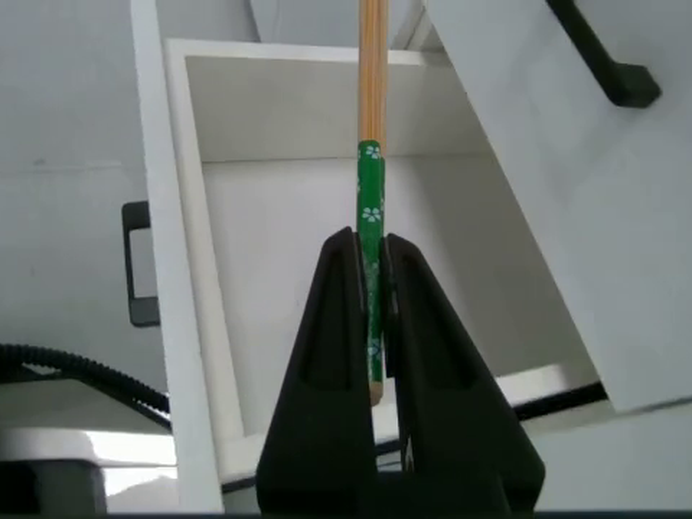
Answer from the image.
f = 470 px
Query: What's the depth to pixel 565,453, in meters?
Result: Approximately 0.306 m.
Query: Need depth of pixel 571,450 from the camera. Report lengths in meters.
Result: Approximately 0.302 m.
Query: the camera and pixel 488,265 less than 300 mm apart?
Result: Nope.
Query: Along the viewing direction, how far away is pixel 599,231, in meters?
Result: Approximately 0.267 m.
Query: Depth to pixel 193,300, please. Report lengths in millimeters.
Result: Approximately 289 mm.
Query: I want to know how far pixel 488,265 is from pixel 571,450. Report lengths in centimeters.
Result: Approximately 24.0 cm.
